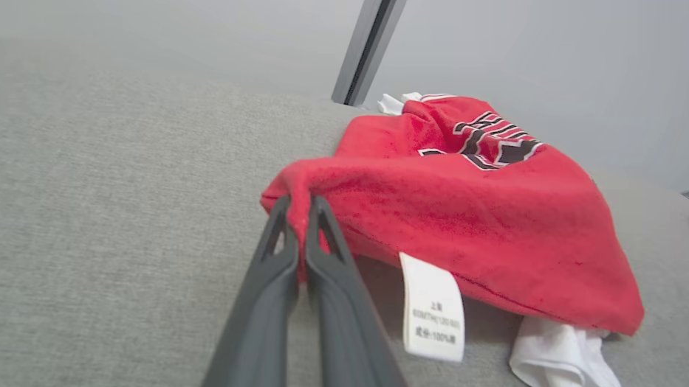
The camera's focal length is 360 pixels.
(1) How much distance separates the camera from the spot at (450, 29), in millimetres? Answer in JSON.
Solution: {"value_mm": 667}
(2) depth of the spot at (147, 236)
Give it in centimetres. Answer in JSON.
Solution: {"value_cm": 18}
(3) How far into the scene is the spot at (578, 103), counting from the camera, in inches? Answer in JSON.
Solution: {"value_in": 32}
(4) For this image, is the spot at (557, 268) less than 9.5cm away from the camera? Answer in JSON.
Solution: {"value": false}
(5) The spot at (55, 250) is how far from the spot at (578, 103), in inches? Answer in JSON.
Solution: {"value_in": 37}
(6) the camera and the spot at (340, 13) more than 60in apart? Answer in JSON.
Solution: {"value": false}
